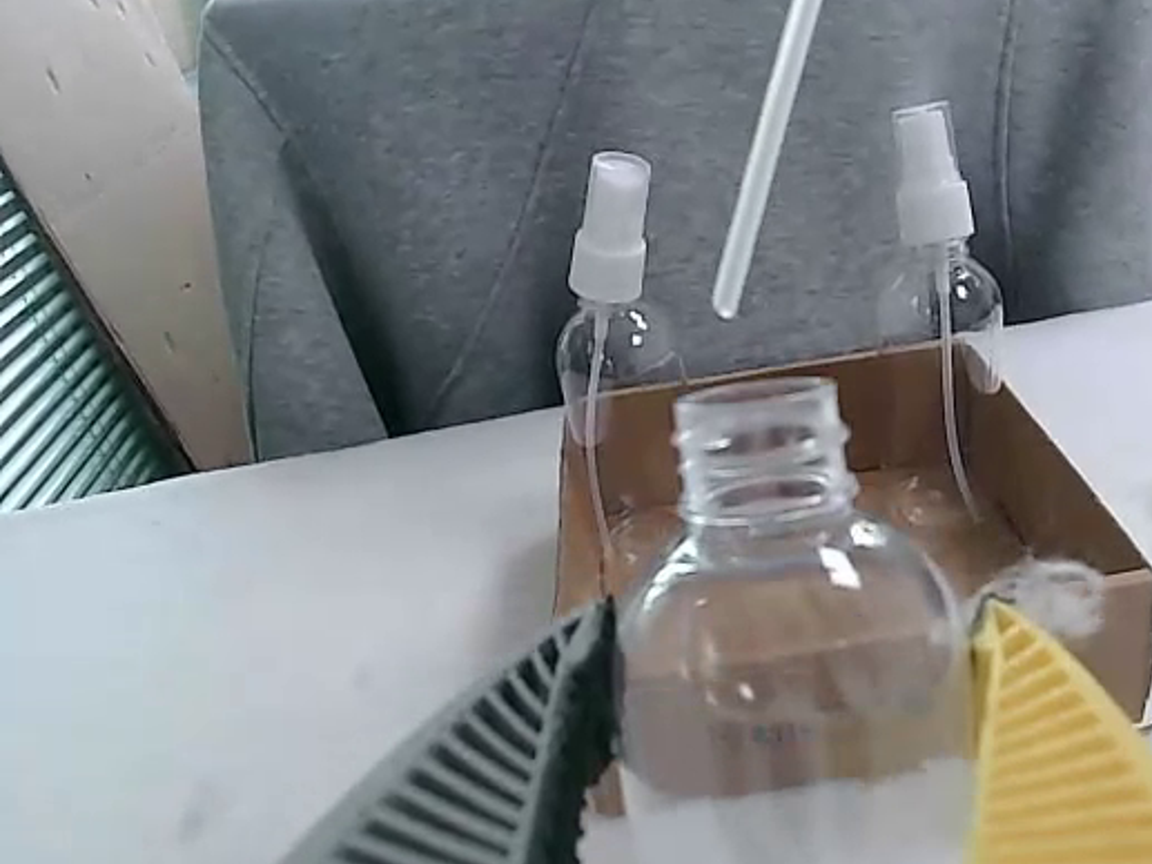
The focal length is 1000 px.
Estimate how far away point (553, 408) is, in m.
0.520
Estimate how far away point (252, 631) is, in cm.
40.4
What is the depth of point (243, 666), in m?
0.387
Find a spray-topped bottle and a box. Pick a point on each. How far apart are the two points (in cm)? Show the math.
Spray-topped bottle: at (939, 295), depth ~ 33.9 cm
Box: at (1041, 511), depth ~ 33.8 cm
Offset across the image ~ 8.0 cm
Depth offset = 33.9 - 33.8 = 0.1 cm
Straight-line distance = sqrt(offset across the image**2 + depth offset**2) = sqrt(8.0**2 + 0.1**2) = 8.0 cm
